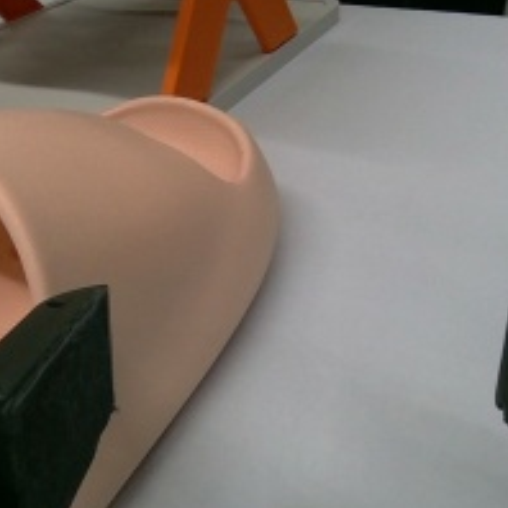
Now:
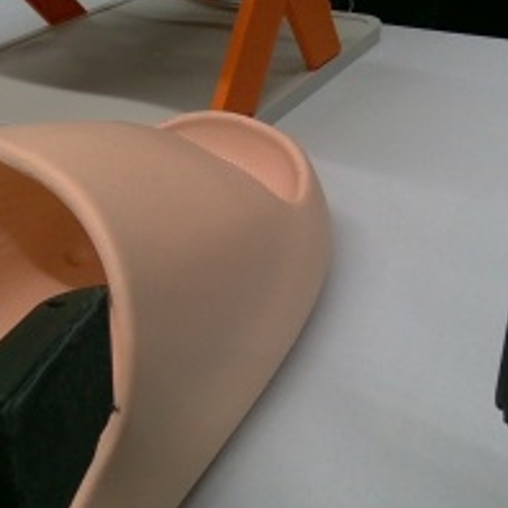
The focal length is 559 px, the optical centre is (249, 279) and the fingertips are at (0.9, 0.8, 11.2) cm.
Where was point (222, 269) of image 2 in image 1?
[153, 251]
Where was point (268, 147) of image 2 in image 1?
[211, 129]
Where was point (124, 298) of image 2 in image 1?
[39, 284]
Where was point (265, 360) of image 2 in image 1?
[210, 339]
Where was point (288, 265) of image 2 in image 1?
[229, 244]
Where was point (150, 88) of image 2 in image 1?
[106, 79]
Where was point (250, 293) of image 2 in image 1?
[186, 274]
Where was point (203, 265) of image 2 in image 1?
[132, 248]
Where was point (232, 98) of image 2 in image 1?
[181, 83]
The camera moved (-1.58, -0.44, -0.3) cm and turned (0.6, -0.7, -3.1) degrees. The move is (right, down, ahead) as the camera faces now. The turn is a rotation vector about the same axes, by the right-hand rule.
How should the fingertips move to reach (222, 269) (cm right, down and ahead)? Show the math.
In image 1: (153, 251)
Lens distortion: small
With the camera's turn undone = (153, 251) rotated by (-0.6, 0.7, 3.1) degrees = (162, 252)
Shift in x = 162 - 222 = -60 px
Pixels from centre = 162 - 249 = -87 px
Depth = (focal length × move right - pixels from centre × move ahead) / shift = (559 × (-1.58) - (-87) × (-0.3)) / (-60) = (-883.22 - 26.1) / (-60) = -909.32 / (-60) = 15.2 cm
Right of the camera = (x - centre x) × depth / focal length = (222 - 249) × 15.2 / 559 = -0.7 cm
Down from the camera = (y - centre y) × depth / focal length = (269 - 279) × 15.2 / 559 = -0.3 cm
Offset = (right, down, depth) - fingertips = (-0.7, -0.3, 15.2) - (0.9, 0.8, 11.2) = (-1.6, -1.1, 4.0) cm
Between the fingers? no
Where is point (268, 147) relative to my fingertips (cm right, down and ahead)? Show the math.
In image 1: (211, 129)
Lens distortion: small
With the camera's turn undone = (211, 129) rotated by (-0.6, 0.7, 3.1) degrees = (226, 134)
Shift in x = 226 - 268 = -42 px
Pixels from centre = 226 - 249 = -23 px
Depth = (focal length × move right - pixels from centre × move ahead) / shift = (559 × (-1.58) - (-23) × (-0.3)) / (-42) = (-883.22 - 6.9) / (-42) = -890.12 / (-42) = 21.2 cm
Right of the camera = (x - centre x) × depth / focal length = (268 - 249) × 21.2 / 559 = 0.7 cm
Down from the camera = (y - centre y) × depth / focal length = (147 - 279) × 21.2 / 559 = -5.0 cm
Offset = (right, down, depth) - fingertips = (0.7, -5.0, 21.2) - (0.9, 0.8, 11.2) = (-0.2, -5.8, 10.0) cm
Between the fingers? no
